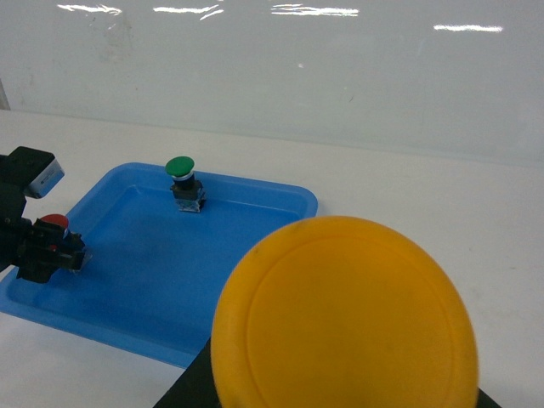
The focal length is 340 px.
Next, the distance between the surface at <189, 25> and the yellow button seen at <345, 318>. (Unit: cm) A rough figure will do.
65 cm.

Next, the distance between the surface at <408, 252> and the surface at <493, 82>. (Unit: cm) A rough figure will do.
55 cm.

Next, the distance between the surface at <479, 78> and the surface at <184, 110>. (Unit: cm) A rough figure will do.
51 cm.

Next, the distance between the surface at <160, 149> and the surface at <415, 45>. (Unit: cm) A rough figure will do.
45 cm.

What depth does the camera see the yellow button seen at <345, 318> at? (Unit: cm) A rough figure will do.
7 cm.

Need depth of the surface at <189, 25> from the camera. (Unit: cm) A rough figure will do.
59 cm.

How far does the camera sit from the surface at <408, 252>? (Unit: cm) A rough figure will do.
7 cm.

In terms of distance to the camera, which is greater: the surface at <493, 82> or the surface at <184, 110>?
The surface at <184, 110>.

